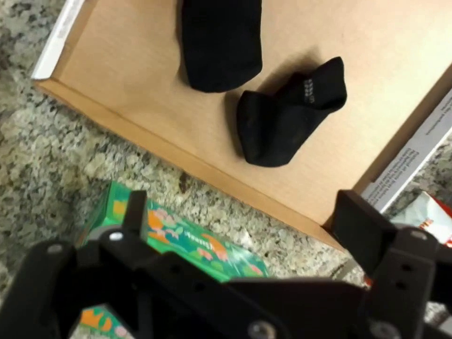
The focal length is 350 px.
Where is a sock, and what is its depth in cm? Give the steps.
Position in the image: (219, 21)
Endpoints: (182, 46), (260, 46)
Apparent size = 260 - 182 = 78 px
True size: about 7.9 cm
Depth = focal length * true size / apparent size = 350 * 7.9 / 78 = 35.4 cm
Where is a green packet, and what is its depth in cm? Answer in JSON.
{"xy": [225, 260], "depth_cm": 38.7}
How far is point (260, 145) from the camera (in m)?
0.376
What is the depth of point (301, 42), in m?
0.365
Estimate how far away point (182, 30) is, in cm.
34.1
